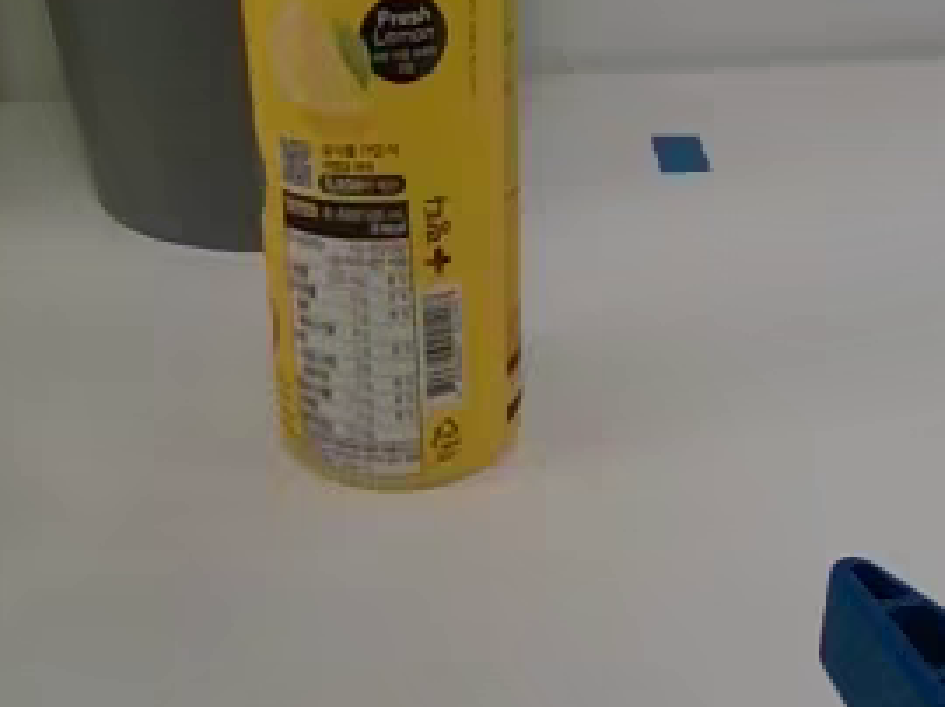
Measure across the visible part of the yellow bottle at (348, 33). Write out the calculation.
Physical size ≈ 6.1 cm
Edges: (243, 33), (516, 33)
Size in pixels = 516 - 243 = 273 px
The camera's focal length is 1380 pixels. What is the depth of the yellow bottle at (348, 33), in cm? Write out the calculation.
Distance from the camera = focal length · physical size / size in pixels = 1380 · 6.1 / 273 = 30.8 cm
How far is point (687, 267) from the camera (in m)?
0.445
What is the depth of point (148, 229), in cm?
49.7
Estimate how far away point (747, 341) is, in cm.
40.0
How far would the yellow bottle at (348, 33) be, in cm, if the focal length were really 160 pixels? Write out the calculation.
Distance from the camera = focal length · physical size / size in pixels = 160 · 6.1 / 273 = 3.6 cm
